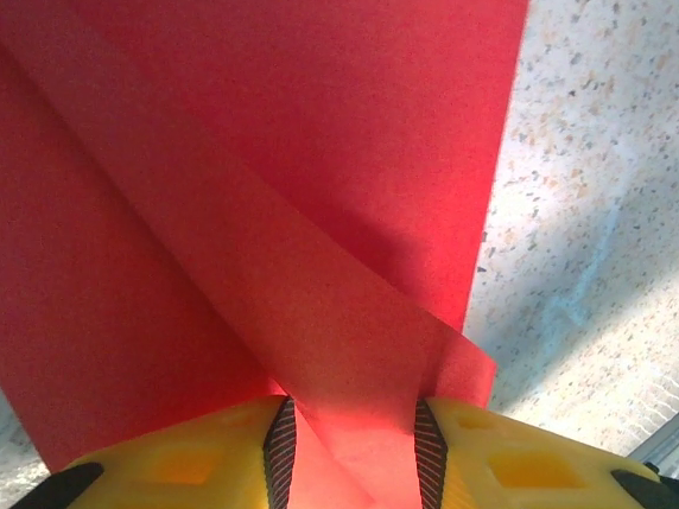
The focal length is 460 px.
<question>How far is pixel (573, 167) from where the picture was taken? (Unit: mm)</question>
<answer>124 millimeters from the camera.</answer>
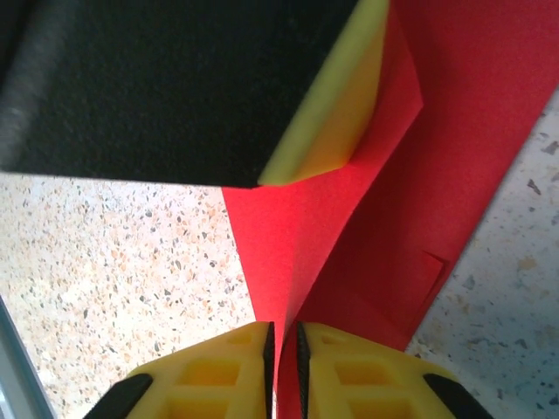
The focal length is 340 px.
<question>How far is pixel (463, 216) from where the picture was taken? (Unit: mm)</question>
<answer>90 millimeters from the camera.</answer>
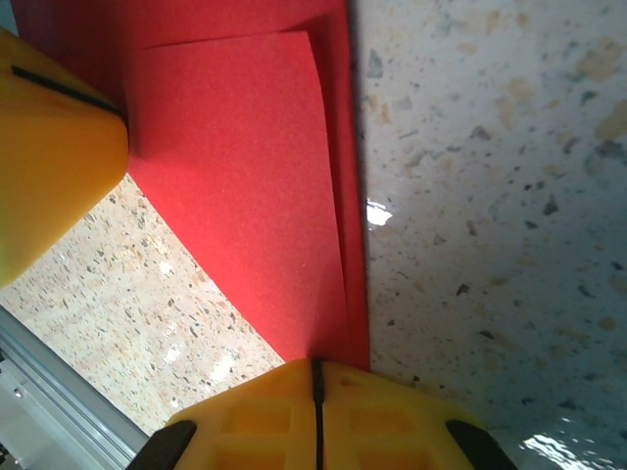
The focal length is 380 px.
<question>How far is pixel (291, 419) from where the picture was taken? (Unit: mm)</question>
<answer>65 millimeters from the camera.</answer>
